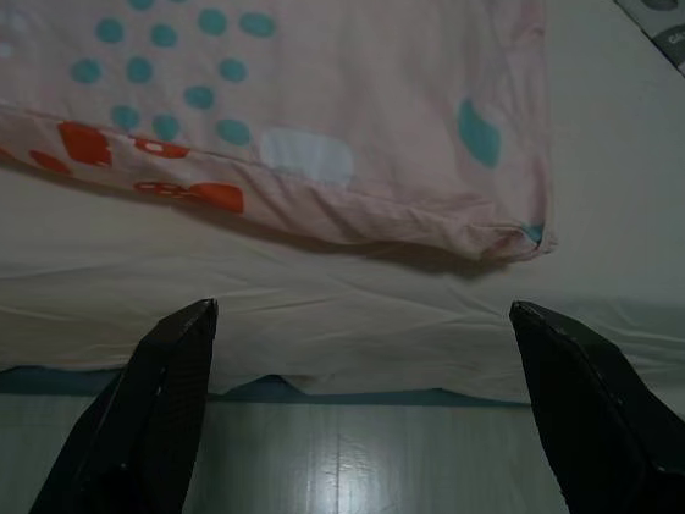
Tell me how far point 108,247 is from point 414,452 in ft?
1.78

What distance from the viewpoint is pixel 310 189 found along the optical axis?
26.7 centimetres

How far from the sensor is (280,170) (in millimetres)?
263

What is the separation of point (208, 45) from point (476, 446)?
0.65 m

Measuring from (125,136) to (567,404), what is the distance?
0.25 metres

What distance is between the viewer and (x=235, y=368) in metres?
0.40

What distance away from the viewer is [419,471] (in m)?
0.69

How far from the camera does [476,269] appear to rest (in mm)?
335

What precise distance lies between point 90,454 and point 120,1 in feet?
0.85

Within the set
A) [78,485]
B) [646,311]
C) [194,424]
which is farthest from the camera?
[646,311]

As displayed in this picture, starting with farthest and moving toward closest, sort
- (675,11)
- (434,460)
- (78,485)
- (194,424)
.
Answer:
(434,460)
(675,11)
(194,424)
(78,485)

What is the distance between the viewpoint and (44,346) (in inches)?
14.88

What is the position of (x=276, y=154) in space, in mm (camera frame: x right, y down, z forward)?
(-35, -54, 261)

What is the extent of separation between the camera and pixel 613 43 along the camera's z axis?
0.48 m

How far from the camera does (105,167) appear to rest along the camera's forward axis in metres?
0.28

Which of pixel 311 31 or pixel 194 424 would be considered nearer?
pixel 194 424

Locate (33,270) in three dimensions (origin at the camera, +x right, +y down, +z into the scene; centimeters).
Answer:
(-19.5, 0.8, 30.4)

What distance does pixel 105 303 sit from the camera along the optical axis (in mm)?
322

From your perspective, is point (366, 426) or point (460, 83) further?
point (366, 426)

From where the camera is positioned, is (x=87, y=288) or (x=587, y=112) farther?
(x=587, y=112)

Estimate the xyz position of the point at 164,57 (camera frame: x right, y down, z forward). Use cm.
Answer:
(-9.3, -10.4, 25.3)

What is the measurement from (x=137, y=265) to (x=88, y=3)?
0.15 m

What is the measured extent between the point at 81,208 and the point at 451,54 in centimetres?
24.7
